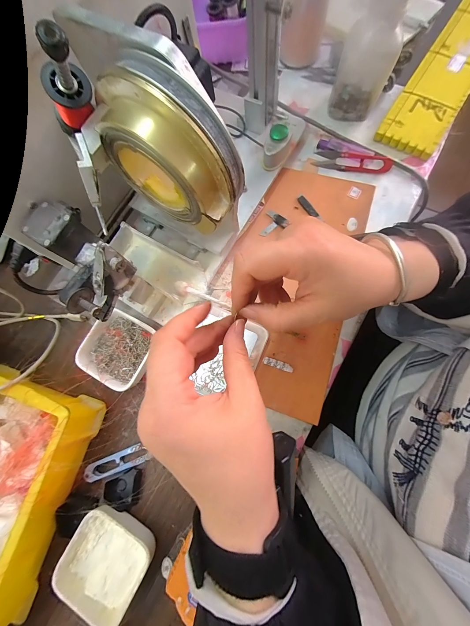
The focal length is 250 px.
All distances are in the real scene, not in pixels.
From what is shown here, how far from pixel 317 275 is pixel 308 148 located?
0.297m

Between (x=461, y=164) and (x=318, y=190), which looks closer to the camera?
(x=318, y=190)

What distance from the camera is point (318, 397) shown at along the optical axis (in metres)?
0.284

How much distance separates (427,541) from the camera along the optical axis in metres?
0.161

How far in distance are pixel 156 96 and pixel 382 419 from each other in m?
0.370

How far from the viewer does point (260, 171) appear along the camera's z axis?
338 millimetres

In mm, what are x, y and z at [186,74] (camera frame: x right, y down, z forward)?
(-30, -147, 152)

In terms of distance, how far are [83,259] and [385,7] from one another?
0.395 metres

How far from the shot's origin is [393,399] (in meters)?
0.261

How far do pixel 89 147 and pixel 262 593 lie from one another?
0.296m

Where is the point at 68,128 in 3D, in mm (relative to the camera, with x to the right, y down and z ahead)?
(-125, -138, 184)

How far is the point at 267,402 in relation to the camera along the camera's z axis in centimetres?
28.8

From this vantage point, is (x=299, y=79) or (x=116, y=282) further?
(x=299, y=79)

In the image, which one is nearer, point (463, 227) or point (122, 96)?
point (122, 96)

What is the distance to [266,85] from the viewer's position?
0.304 metres

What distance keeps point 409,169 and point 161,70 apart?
0.340 m

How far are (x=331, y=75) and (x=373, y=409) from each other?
49.8 cm

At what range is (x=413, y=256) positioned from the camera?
0.615 ft

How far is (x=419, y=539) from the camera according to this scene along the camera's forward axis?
0.167m

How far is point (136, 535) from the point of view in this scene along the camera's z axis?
251mm

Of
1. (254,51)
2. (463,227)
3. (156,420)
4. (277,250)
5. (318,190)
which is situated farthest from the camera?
(318,190)

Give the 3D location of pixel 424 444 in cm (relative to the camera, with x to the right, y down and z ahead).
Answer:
(15.2, 10.5, 19.6)

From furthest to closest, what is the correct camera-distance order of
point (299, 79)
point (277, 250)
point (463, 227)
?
point (299, 79) → point (463, 227) → point (277, 250)
